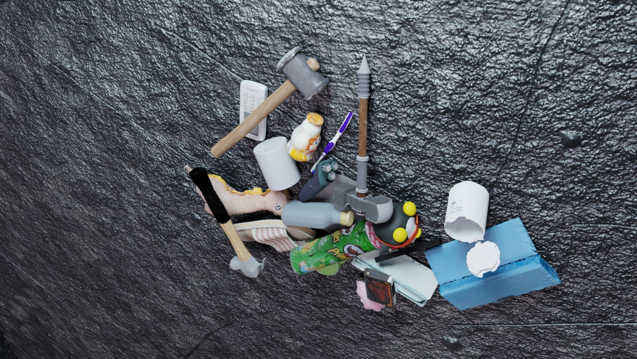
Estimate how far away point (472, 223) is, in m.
0.829
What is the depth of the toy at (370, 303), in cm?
115.3
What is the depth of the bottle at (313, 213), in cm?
104.7
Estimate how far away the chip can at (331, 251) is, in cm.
106.1
